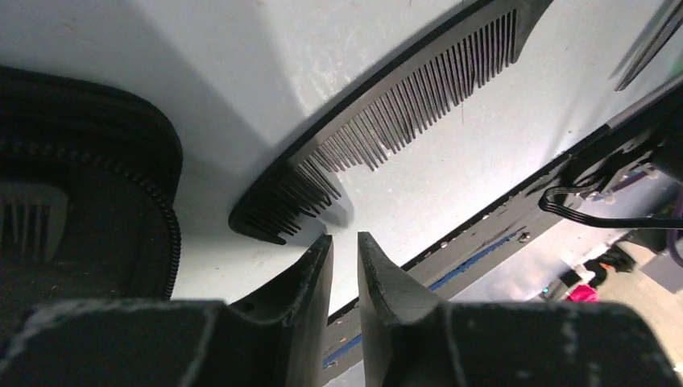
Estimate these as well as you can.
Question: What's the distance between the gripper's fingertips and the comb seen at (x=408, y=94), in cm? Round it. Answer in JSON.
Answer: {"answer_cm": 7}

